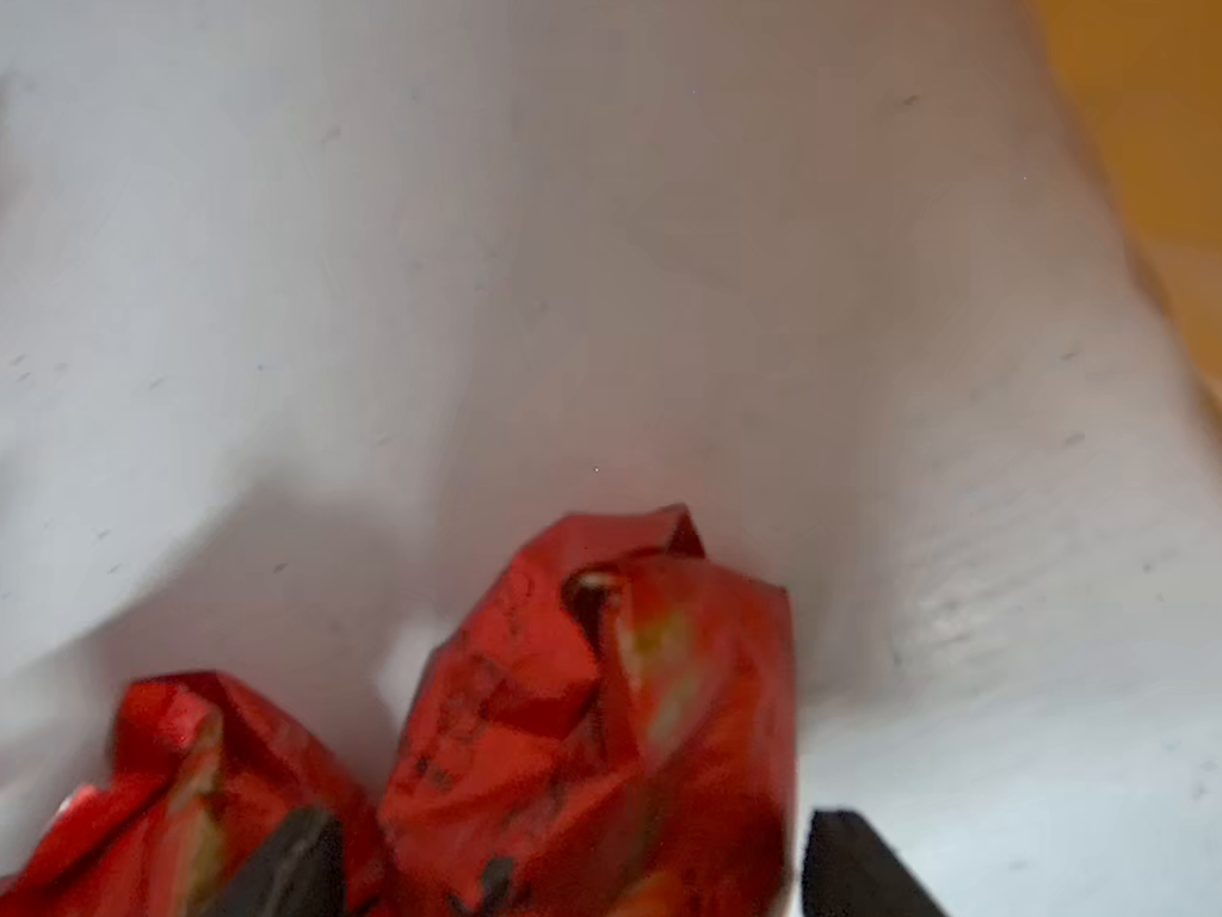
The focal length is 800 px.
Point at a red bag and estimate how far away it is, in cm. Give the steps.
Position in the image: (586, 811)
Opposite edges: (380, 812), (792, 812)
Size in the image = 792 - 380 = 412 px
True size ≈ 4.5 cm
Depth = focal length * true size / size in the image = 800 * 4.5 / 412 = 8.7 cm
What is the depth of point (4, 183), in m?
0.116
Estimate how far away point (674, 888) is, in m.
0.080
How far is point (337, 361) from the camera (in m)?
0.114
